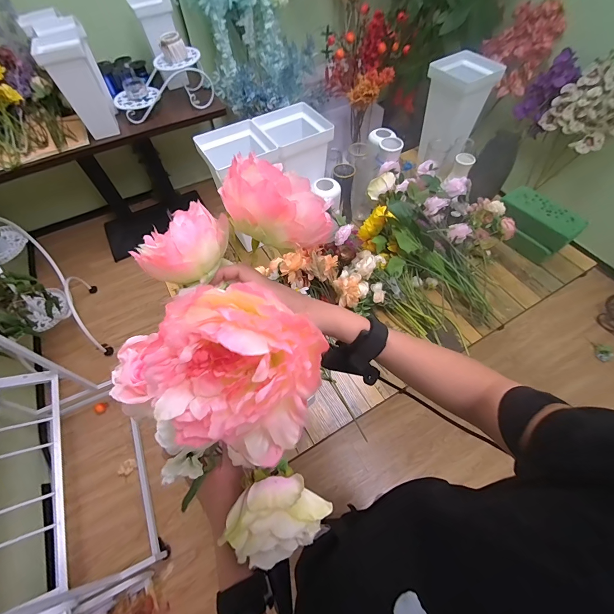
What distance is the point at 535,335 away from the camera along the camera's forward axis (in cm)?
166.1

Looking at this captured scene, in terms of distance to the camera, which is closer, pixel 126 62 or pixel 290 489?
pixel 290 489

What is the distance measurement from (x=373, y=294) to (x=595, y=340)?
1.561 metres

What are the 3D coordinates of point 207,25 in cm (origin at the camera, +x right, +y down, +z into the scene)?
(-53.1, -149.8, 165.7)

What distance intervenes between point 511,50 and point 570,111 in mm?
532

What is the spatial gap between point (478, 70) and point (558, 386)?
1444 millimetres

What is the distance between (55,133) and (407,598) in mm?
1969

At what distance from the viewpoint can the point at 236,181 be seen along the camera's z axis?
0.277m

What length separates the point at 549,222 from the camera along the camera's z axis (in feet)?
3.057

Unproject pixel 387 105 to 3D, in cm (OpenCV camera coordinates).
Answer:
(59.9, -149.5, 231.0)

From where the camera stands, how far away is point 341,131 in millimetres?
2113

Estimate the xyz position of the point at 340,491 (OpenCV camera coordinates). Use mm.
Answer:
(145, 792, 1338)

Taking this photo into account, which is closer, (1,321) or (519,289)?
(519,289)

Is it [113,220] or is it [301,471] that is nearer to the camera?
[301,471]

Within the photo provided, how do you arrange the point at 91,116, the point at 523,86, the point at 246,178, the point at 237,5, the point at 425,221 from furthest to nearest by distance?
1. the point at 523,86
2. the point at 237,5
3. the point at 91,116
4. the point at 425,221
5. the point at 246,178

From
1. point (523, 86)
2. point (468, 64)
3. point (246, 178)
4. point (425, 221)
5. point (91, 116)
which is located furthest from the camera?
point (523, 86)

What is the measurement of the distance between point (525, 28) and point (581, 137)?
0.682 m

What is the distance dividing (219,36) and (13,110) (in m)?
1.019

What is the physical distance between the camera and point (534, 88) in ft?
5.726

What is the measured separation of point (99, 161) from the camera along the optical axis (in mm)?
1792

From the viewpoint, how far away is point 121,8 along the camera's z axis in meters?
1.626

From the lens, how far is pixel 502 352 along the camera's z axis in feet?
5.297

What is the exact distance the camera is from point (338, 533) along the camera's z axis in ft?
1.657
